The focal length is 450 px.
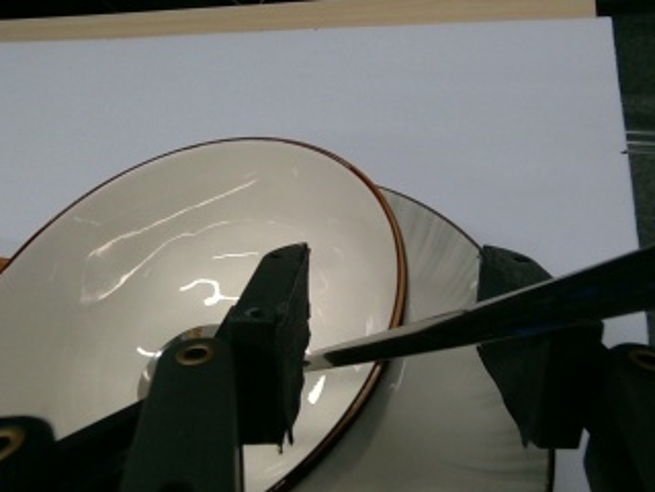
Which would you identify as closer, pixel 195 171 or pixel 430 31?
pixel 195 171

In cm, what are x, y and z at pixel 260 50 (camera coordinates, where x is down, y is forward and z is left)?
(-14.6, 33.4, 4.9)

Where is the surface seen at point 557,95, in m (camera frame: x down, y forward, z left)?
(-0.082, 0.235, -0.125)

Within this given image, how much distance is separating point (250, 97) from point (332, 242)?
0.194 meters

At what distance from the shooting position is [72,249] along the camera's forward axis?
0.457 ft

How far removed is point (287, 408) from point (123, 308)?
0.317ft

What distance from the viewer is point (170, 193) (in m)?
0.148

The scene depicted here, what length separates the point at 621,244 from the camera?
174mm

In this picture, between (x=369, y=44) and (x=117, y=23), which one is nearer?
(x=369, y=44)

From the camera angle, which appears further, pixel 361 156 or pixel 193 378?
pixel 361 156

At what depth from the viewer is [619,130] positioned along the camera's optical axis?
0.210 metres

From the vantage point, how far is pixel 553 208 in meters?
0.191

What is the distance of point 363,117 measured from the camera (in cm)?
25.8

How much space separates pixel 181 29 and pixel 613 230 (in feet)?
1.365

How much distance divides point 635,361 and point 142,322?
0.463ft

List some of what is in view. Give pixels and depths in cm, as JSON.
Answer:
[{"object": "spoon", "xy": [553, 298], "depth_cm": 4.9}, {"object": "bowl", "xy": [123, 269], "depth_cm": 14.9}]

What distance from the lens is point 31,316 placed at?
130mm

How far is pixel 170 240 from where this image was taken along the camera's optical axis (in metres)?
0.153
